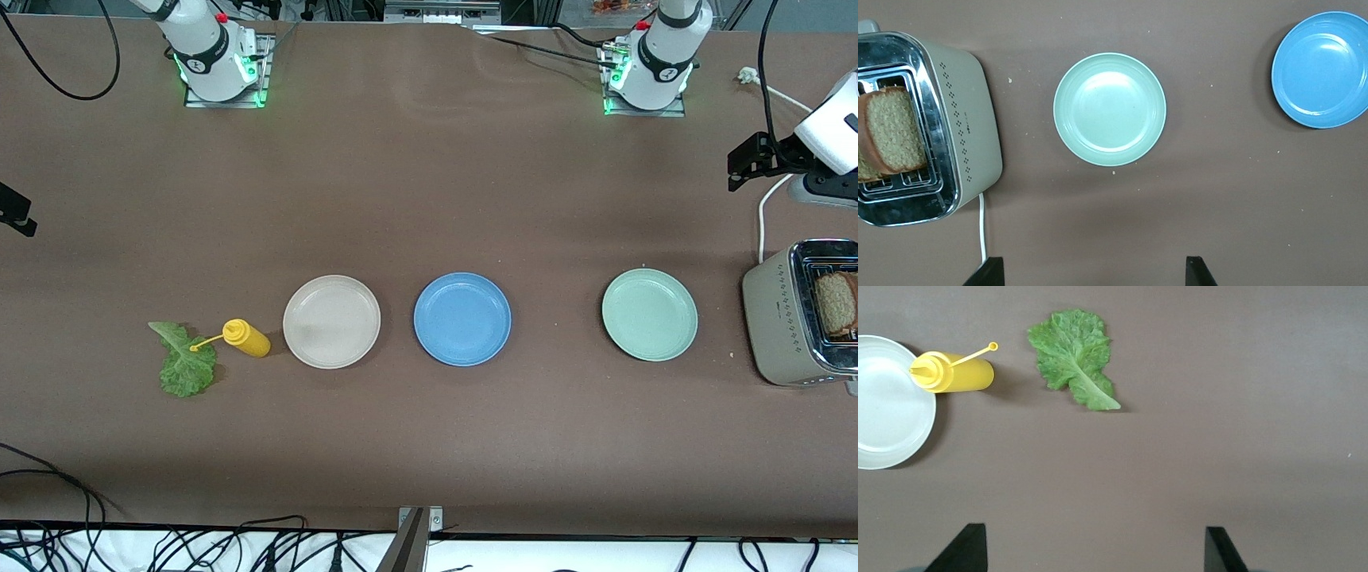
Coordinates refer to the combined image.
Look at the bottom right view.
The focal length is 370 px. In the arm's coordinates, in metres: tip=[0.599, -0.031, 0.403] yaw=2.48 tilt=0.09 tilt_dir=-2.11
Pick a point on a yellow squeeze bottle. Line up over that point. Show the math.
Yellow squeeze bottle: at (957, 370)
Where the gripper would land: (1116, 432)
Gap right in the image ≈ -0.184 m
Gap up in the image ≈ 0.088 m
Image right, in the arm's axes = (cos(yaw), sin(yaw)) = (cos(2.48), sin(2.48)) = (-0.789, 0.614)
Image up, in the arm's axes = (-sin(yaw), cos(yaw)) = (-0.614, -0.789)
Move = gap right × image right + gap up × image up = -0.184 × (-0.789, 0.614) + 0.088 × (-0.614, -0.789) = (0.091, -0.182) m
New position = tip + move = (0.599, -0.031) + (0.091, -0.182) = (0.690, -0.213) m
Distance to move = √(0.091² + (-0.182)²) = 0.203 m
Lined up before the move (within 0.02 m)? 0.203 ≥ 0.02, so no
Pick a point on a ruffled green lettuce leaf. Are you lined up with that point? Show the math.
Ruffled green lettuce leaf: at (1072, 353)
Where the gripper would land: (1116, 432)
Gap right in the image ≈ -0.064 m
Gap up in the image ≈ 0.118 m
Image right, in the arm's axes = (cos(yaw), sin(yaw)) = (cos(2.48), sin(2.48)) = (-0.789, 0.614)
Image up, in the arm's axes = (-sin(yaw), cos(yaw)) = (-0.614, -0.789)
Move = gap right × image right + gap up × image up = -0.064 × (-0.789, 0.614) + 0.118 × (-0.614, -0.789) = (-0.022, -0.132) m
New position = tip + move = (0.599, -0.031) + (-0.022, -0.132) = (0.577, -0.163) m
Distance to move = √((-0.022)² + (-0.132)²) = 0.134 m
Lined up (within 0.02 m)? 0.134 ≥ 0.02, so no
